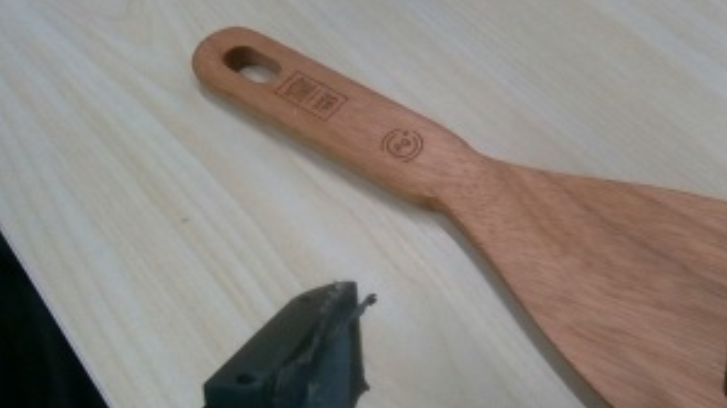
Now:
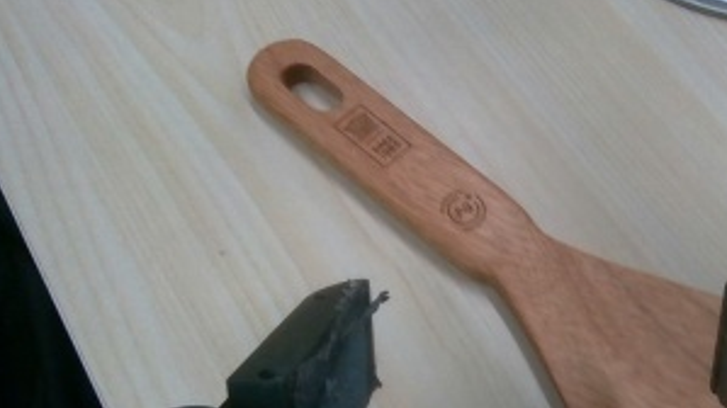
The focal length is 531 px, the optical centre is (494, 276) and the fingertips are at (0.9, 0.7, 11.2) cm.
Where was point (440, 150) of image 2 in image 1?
[374, 98]
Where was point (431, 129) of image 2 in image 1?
[364, 82]
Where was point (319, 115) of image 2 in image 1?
[261, 86]
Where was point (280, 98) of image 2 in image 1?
[224, 78]
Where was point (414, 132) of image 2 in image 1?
[349, 86]
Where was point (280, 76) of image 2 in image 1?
[222, 59]
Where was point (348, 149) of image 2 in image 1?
[290, 110]
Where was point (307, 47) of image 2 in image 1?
[243, 31]
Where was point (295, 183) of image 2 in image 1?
[246, 151]
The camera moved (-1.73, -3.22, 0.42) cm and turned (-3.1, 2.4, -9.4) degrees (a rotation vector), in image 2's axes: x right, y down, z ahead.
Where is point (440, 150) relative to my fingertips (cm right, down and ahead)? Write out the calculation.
In image 1: (374, 98)
Lens distortion: small
With the camera's turn undone = (374, 98) rotated by (3.1, -2.4, 9.4) degrees = (382, 44)
Parallax in y = 44 - 150 = -106 px
Pixels from centre = 44 - 276 = -232 px
Depth = (focal length * move down - pixels from centre * move ahead) / parallax = (531 * (-3.22) - (-232) * 0.42) / (-106) = (-1709.82 - (-97.44)) / (-106) = -1612.38 / (-106) = 15.2 cm
Right of the camera = (x - centre x) * depth / focal length = (440 - 494) * 15.2 / 531 = -1.5 cm
Down from the camera = (y - centre y) * depth / focal length = (150 - 276) * 15.2 / 531 = -3.6 cm
From the fingertips = (right, down, depth) - fingertips = (-1.5, -3.6, 15.2) - (0.9, 0.7, 11.2) = (-2.4, -4.3, 4.0) cm
Between the fingers? no
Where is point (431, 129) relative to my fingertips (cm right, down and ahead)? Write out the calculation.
In image 1: (364, 82)
Lens distortion: small
With the camera's turn undone = (364, 82) rotated by (3.1, -2.4, 9.4) degrees = (374, 25)
Parallax in y = 25 - 129 = -104 px
Pixels from centre = 25 - 276 = -251 px
Depth = (focal length * move down - pixels from centre * move ahead) / parallax = (531 * (-3.22) - (-251) * 0.42) / (-104) = (-1709.82 - (-105.42)) / (-104) = -1604.4 / (-104) = 15.4 cm
Right of the camera = (x - centre x) * depth / focal length = (431 - 494) * 15.4 / 531 = -1.8 cm
Down from the camera = (y - centre y) * depth / focal length = (129 - 276) * 15.4 / 531 = -4.3 cm
From the fingertips = (right, down, depth) - fingertips = (-1.8, -4.3, 15.4) - (0.9, 0.7, 11.2) = (-2.7, -5.0, 4.2) cm
Between the fingers? no
